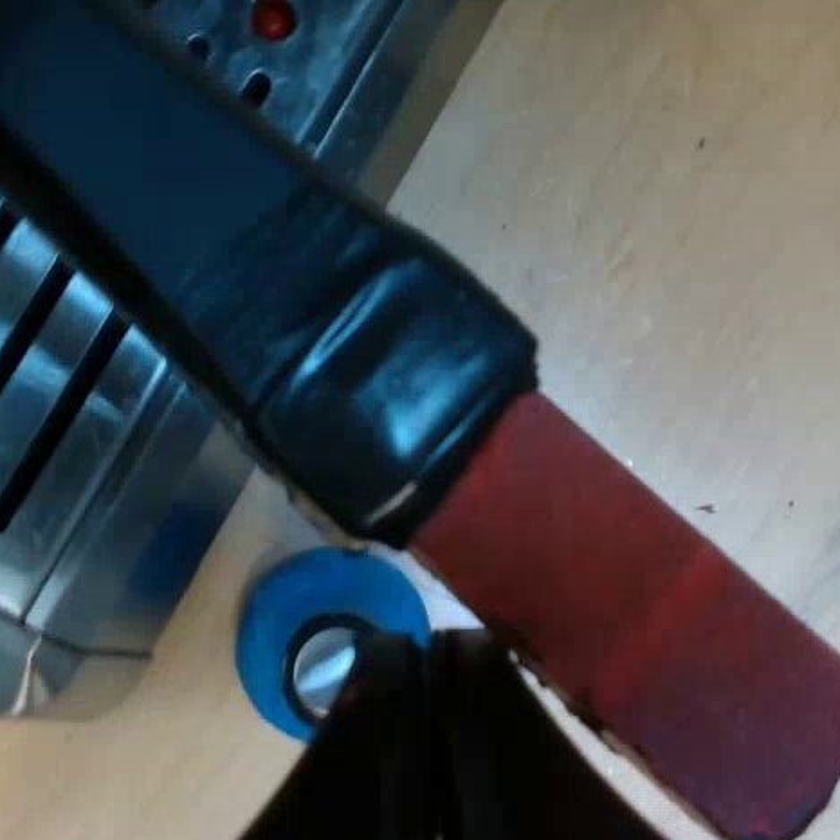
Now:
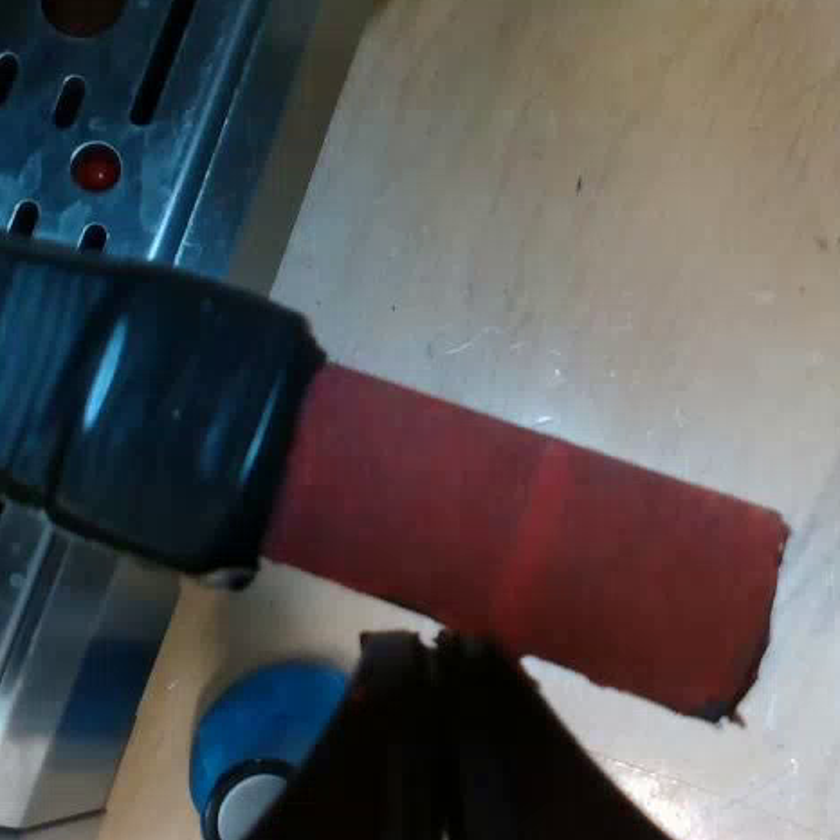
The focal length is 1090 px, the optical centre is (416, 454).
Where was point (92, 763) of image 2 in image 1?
[151, 608]
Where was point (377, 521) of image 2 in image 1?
moved
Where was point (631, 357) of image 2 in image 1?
[722, 319]
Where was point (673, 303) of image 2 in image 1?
[769, 275]
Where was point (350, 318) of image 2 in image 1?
[460, 228]
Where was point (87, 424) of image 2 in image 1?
moved
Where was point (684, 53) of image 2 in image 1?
[819, 39]
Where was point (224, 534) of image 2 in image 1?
moved
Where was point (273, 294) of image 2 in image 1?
[389, 190]
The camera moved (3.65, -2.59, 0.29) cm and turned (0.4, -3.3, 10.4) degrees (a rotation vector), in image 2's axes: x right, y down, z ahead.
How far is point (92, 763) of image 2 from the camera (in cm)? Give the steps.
Match in image 1: (151, 608)
Lens distortion: small
Without the rotation = (151, 608) rotated by (-0.4, 3.3, -10.4) degrees = (248, 653)
Parallax in x = 248 - 92 = 156 px
Pixels from centre = 248 - 416 = -168 px
Depth = (focal length * move right - pixels from centre * move ahead) / parallax = (1090 * 3.65 - (-168) * 0.29) / 156 = (3978.5 - (-48.72)) / 156 = 4027.22 / 156 = 25.8 cm
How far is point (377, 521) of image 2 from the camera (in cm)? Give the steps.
Match in image 1: it moved, so can't triangulate
Depth ~ 9.4 cm
